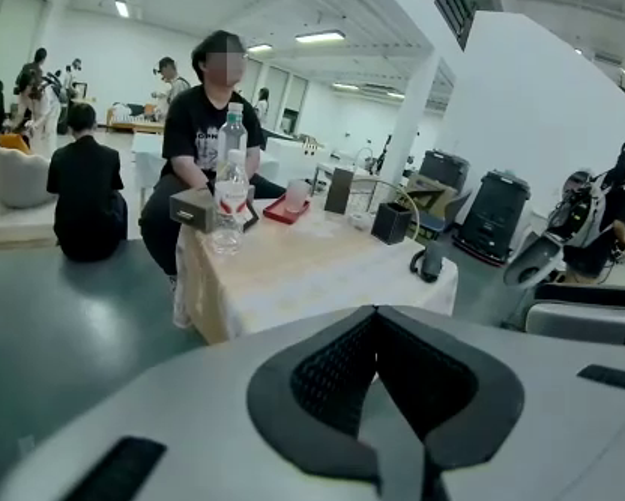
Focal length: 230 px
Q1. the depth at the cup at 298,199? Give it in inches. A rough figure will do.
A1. Around 30 in

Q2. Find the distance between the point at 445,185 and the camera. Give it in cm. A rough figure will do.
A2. Around 212 cm

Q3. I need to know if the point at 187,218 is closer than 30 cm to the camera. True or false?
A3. False

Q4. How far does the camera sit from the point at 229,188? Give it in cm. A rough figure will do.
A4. Around 43 cm

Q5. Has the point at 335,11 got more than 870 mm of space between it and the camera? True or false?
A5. True

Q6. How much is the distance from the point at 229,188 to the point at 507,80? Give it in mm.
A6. Around 3740 mm

